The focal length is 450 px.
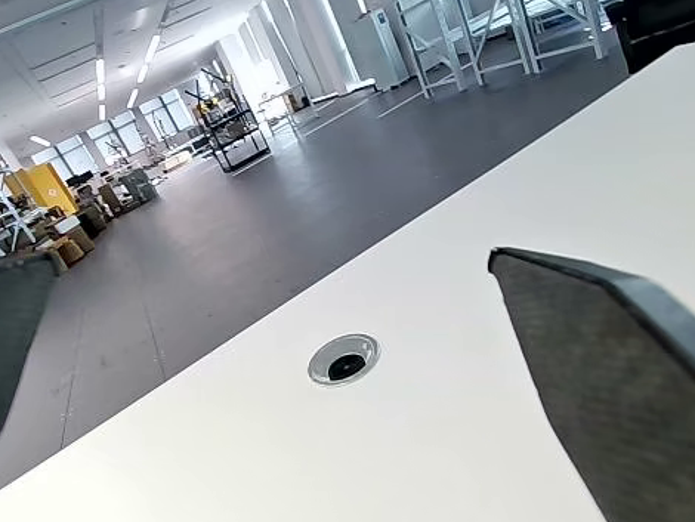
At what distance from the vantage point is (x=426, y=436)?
11.33 inches

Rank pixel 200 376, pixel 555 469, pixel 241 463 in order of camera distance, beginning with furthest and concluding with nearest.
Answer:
pixel 200 376 → pixel 241 463 → pixel 555 469

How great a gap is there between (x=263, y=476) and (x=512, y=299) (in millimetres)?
277

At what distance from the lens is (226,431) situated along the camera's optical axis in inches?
14.58

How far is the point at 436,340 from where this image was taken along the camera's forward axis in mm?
374

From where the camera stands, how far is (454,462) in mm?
263

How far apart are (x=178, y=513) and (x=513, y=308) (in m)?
0.32

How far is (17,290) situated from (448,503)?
0.770ft

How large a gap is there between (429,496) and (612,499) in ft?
0.69

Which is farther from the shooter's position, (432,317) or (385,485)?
(432,317)

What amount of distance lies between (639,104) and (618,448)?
0.77 m

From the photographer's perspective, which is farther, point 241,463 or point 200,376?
point 200,376

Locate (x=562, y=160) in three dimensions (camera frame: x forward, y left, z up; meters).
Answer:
(0.621, -0.282, 0.133)

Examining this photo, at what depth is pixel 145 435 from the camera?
41.3cm

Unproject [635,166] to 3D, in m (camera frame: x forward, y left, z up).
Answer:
(0.522, -0.312, 0.104)

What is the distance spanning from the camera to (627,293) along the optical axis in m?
0.06

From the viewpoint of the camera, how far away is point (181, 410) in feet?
1.40

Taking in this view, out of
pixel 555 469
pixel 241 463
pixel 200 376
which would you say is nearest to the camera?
pixel 555 469

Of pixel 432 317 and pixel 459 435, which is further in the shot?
pixel 432 317

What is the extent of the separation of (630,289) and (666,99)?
758 millimetres

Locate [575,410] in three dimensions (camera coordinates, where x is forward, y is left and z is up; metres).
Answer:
(0.071, -0.034, -0.022)

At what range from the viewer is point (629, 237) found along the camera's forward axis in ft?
1.33

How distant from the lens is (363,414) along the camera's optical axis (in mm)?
327
